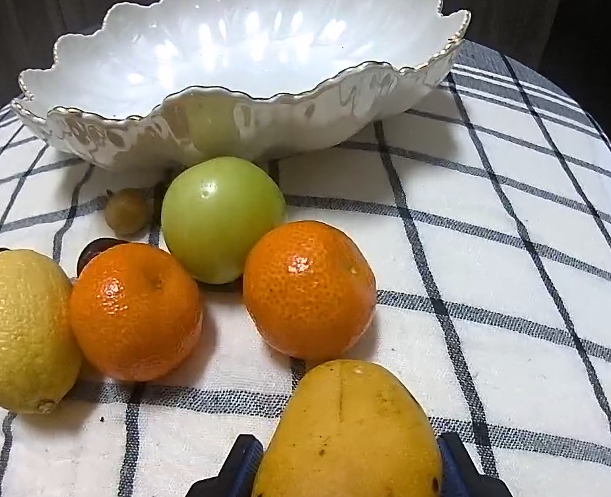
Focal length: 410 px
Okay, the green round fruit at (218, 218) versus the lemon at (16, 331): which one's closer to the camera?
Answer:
the lemon
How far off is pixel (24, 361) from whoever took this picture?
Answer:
10 cm
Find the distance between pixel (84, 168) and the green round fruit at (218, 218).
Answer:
15 cm
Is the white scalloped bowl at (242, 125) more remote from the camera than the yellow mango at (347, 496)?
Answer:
yes
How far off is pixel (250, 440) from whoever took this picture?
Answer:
10 cm
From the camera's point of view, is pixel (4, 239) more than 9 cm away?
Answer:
yes
